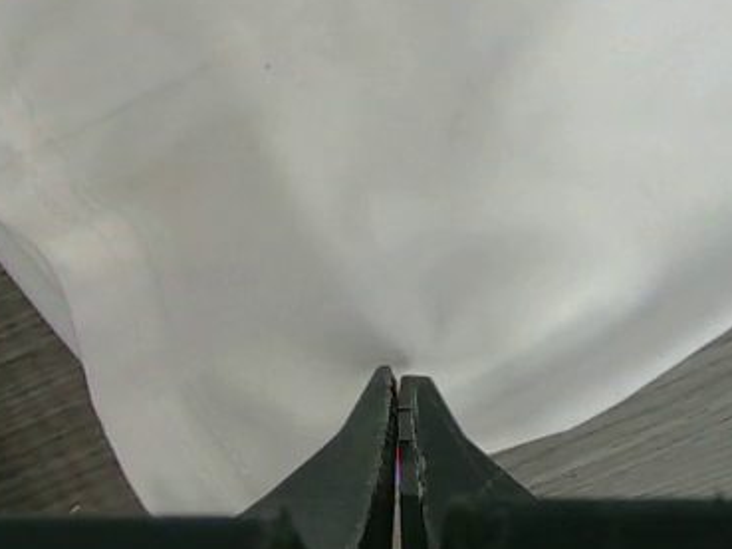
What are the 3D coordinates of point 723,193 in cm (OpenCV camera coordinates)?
(6.7, -1.5, 14.2)

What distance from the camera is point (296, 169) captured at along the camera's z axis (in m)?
0.153

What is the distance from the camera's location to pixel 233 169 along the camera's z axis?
0.156 metres

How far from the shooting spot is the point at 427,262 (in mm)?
154

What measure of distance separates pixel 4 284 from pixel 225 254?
57 millimetres

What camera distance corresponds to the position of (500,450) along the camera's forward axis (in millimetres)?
176

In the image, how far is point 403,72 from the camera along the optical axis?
0.477 ft

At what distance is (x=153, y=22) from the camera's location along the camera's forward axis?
0.489 feet

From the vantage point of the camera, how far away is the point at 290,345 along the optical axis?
16.5 cm

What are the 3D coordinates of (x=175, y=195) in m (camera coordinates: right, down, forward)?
(-0.038, -0.016, 0.160)

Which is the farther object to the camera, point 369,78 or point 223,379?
point 223,379

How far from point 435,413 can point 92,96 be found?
0.302ft

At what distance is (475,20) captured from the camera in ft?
0.459

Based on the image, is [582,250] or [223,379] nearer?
[582,250]

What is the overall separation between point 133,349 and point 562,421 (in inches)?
3.66

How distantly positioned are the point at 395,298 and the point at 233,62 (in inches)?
2.16

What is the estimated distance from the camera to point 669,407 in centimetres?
16.7

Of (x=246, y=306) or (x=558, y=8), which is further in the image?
(x=246, y=306)

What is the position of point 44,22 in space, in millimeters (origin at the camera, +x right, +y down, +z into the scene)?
(-61, -48, 153)

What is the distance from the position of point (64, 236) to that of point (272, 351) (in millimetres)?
49

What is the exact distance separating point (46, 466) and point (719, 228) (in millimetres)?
165
